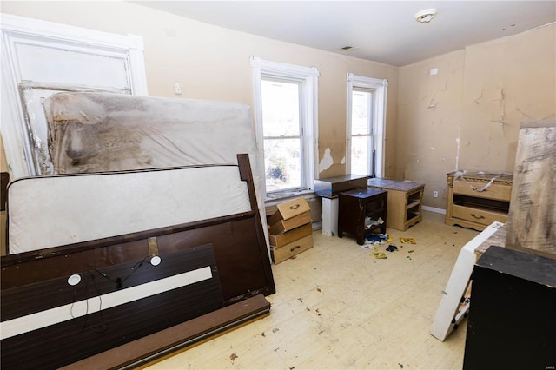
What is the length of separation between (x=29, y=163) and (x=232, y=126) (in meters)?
1.57

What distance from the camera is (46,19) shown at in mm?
1745

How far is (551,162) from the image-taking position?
2.89 ft

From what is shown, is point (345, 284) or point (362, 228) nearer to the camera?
point (345, 284)

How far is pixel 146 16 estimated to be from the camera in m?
2.08

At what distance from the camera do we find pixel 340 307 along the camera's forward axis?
73.4 inches

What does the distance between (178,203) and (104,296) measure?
27.6 inches

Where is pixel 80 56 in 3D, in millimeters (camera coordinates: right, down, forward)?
(-1564, -1014, 1899)

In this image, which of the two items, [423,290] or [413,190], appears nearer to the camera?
[423,290]

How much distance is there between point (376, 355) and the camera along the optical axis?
1.44 m

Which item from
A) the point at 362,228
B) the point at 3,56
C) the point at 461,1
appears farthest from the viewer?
the point at 362,228

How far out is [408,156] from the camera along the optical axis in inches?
167

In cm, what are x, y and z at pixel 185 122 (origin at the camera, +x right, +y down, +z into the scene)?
(-80, -55, 209)

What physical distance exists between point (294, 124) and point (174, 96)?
5.21 ft

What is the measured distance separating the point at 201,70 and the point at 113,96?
2.86 feet

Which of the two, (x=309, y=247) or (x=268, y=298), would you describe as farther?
(x=309, y=247)

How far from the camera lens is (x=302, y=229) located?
2789 millimetres

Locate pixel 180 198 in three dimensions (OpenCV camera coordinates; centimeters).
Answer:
(-73, 10, 180)

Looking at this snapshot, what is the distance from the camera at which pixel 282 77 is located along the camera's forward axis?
3012mm

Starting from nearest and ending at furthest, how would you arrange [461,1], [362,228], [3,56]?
1. [3,56]
2. [461,1]
3. [362,228]

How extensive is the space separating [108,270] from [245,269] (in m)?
0.91

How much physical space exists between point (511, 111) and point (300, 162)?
2779mm

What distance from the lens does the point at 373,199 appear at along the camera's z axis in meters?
3.03
